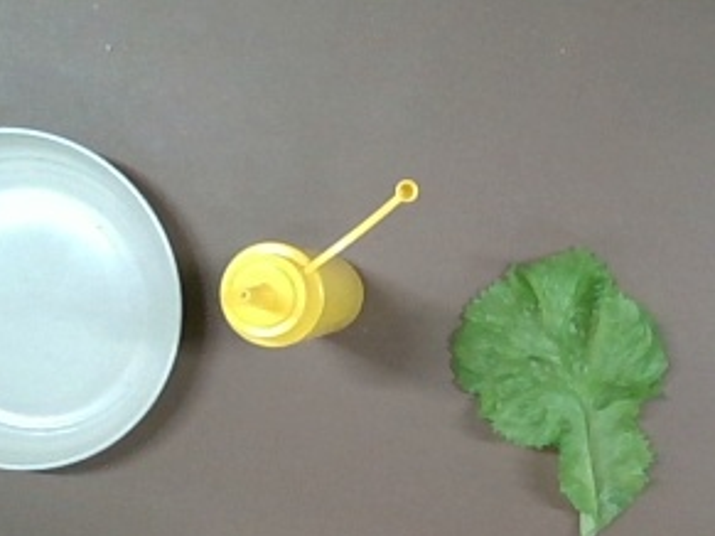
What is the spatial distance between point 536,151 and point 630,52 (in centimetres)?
7.7

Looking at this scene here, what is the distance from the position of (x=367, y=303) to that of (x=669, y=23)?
239 mm

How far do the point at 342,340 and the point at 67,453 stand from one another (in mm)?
177

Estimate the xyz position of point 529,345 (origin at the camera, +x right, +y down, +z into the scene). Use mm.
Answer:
(100, 45, 544)

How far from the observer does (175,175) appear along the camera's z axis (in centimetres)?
59.3

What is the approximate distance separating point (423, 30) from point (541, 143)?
0.310ft

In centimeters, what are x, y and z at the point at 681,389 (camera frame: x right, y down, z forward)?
(19.3, 7.2, 54.6)

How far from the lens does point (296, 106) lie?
583 mm

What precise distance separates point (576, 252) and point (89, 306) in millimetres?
291

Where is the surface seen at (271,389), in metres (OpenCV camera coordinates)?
(-0.051, 0.075, 0.582)

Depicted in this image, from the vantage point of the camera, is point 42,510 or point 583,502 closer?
point 583,502

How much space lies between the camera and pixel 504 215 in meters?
0.56

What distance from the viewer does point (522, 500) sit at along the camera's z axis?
21.96 inches

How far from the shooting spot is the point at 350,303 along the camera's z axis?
0.53 m

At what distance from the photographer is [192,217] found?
0.59 metres

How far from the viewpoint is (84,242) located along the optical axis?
59.4 centimetres

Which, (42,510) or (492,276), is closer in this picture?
(492,276)

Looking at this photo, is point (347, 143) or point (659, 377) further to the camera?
point (347, 143)

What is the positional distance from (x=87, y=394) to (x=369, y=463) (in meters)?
0.18

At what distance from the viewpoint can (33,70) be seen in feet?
1.99

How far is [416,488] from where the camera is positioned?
56.7 centimetres
